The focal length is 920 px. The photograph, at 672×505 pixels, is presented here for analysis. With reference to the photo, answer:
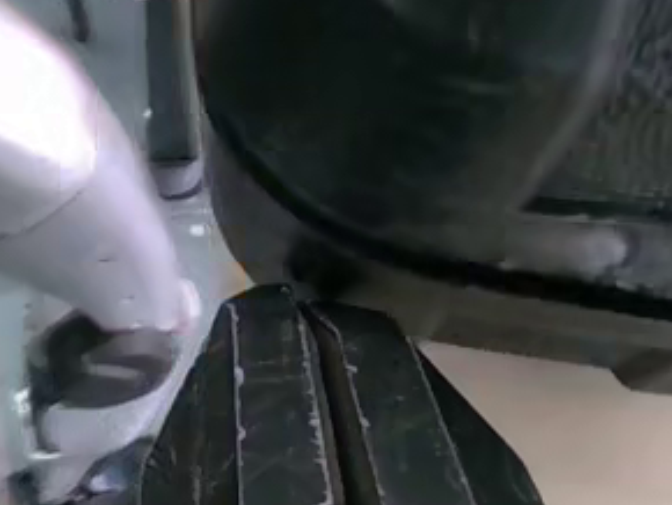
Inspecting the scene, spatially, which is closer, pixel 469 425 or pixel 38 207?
pixel 469 425

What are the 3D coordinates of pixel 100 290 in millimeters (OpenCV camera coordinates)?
(-120, 19, 458)

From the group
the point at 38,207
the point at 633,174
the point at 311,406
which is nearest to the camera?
the point at 311,406

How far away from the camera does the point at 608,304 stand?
0.091 metres

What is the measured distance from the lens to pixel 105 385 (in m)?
0.549

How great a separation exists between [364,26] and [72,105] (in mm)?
318

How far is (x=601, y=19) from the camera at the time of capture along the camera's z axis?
3.15 inches

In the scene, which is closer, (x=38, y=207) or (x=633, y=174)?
(x=633, y=174)

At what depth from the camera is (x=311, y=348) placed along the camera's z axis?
8.1cm

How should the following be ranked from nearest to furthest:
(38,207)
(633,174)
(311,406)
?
(311,406)
(633,174)
(38,207)

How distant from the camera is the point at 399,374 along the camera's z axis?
3.08 inches

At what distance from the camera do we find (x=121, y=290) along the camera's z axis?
18.44 inches

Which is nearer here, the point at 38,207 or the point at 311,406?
the point at 311,406

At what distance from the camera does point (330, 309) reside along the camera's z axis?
0.088 metres

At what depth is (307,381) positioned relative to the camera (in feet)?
0.246

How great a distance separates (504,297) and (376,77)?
2.4 cm

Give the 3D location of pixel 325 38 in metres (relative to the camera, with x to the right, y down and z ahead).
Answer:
(-0.001, -0.019, 0.084)

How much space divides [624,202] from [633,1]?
1.9cm

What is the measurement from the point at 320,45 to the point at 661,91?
3.2 cm

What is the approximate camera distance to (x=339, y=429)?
72 mm

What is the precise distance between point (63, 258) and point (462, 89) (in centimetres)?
36.5

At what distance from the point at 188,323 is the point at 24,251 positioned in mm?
204

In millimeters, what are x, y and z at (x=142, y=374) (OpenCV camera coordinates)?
(-120, 75, 558)
